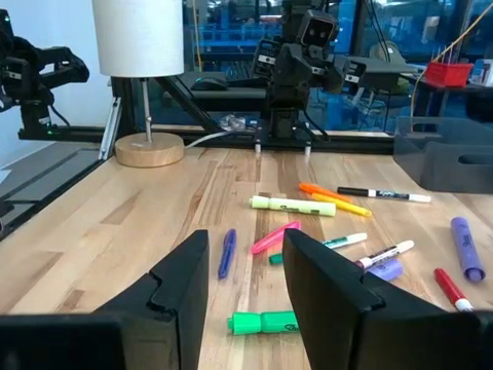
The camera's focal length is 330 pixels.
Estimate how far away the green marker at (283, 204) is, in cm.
46.4
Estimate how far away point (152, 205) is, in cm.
50.7
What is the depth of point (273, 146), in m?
0.737
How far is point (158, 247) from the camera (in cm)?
40.6
